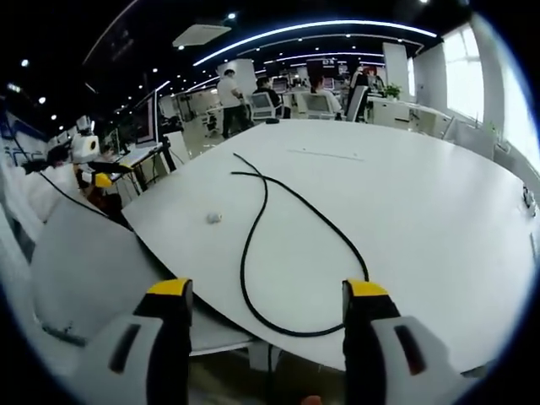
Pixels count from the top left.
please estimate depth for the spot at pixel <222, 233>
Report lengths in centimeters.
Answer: 36.1 centimeters.
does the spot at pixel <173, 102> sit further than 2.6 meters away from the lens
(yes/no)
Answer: Yes.
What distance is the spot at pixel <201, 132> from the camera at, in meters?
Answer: 4.566 meters.
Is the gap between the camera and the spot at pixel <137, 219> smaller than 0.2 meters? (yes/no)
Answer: No.
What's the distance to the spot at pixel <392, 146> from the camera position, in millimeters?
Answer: 605 millimeters.
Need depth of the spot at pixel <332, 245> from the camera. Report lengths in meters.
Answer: 0.292 meters.
